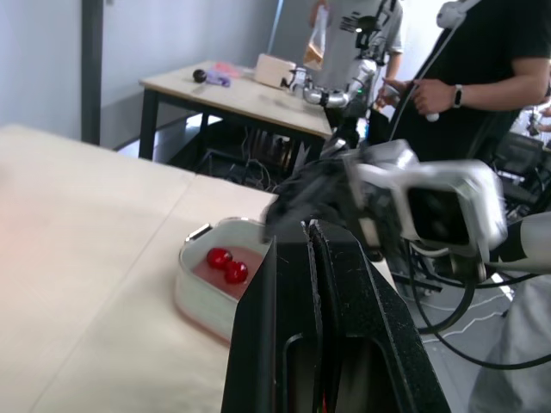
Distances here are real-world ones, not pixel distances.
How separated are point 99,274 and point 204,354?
168mm

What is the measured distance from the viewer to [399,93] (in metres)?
1.093

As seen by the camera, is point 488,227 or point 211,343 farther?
point 211,343

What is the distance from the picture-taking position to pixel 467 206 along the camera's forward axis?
0.194m

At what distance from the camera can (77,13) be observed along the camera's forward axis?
988mm

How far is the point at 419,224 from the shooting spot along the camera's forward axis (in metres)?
0.214

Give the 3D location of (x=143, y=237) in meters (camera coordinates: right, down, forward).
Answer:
(-0.196, 0.044, 0.489)

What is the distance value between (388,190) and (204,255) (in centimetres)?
28.6

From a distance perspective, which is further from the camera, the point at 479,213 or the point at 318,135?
the point at 318,135

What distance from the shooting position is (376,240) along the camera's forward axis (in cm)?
22.9

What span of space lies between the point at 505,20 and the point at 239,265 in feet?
3.196

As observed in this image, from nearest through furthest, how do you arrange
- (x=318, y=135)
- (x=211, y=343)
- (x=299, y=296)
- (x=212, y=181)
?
1. (x=299, y=296)
2. (x=211, y=343)
3. (x=212, y=181)
4. (x=318, y=135)

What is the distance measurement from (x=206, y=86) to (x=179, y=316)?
4.022ft

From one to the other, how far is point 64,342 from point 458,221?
0.357 m

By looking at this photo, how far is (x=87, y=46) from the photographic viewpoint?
1063 mm

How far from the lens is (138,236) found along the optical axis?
489mm

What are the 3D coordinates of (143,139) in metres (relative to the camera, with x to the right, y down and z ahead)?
(-0.526, -0.260, 1.313)

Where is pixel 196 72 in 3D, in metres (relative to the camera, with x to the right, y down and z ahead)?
(-0.342, -0.560, 1.412)

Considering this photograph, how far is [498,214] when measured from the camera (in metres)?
0.209

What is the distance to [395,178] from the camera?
21.4cm

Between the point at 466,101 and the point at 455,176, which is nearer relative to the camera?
the point at 455,176

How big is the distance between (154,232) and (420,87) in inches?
30.98

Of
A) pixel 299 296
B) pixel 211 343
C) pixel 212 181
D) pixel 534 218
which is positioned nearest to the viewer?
pixel 299 296
